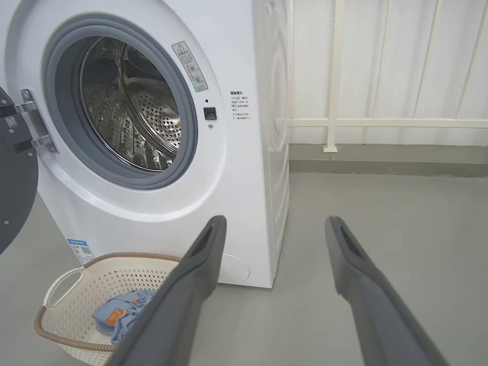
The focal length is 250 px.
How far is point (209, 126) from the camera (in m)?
0.452
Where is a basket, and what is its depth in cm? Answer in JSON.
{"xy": [117, 273], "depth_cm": 60.8}
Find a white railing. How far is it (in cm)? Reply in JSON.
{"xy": [411, 122], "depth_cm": 111.1}
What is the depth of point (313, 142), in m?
1.323
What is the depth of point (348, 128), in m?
1.308
